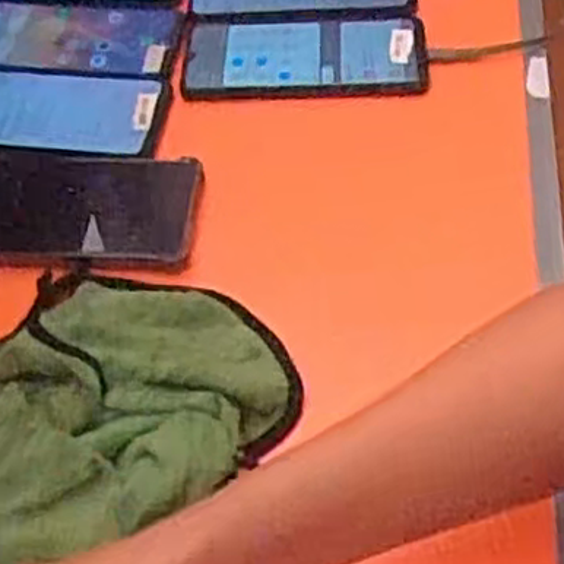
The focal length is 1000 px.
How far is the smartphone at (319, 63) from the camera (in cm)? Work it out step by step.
Opposite edges: (184, 60), (426, 56)
Physical span across the line of sight ≈ 16.4 cm
Span in pixels = √((426 - 184)² + (60 - 56)²) = 242 px
Distance = focal length × physical span / span in pixels = 1000 × 16.4 / 242 = 67.8 cm
